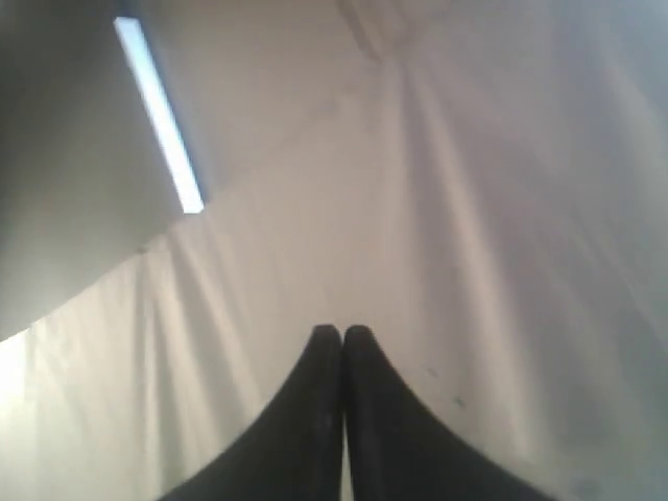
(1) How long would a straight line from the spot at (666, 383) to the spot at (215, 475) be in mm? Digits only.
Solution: 538
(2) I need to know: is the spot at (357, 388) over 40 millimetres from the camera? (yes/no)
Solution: Yes
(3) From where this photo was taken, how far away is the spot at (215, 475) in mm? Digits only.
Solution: 62
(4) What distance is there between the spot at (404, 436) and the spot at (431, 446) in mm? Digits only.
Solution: 4
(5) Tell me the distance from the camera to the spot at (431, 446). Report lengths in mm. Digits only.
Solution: 72
